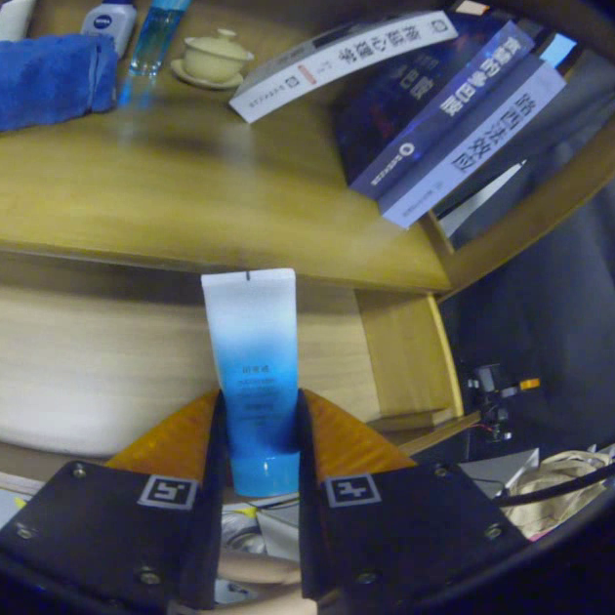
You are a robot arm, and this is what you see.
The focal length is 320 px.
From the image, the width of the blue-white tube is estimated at 3.2 centimetres.
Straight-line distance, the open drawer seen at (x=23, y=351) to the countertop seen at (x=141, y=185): 18.2 centimetres.
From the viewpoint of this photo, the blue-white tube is 12.4 centimetres away.
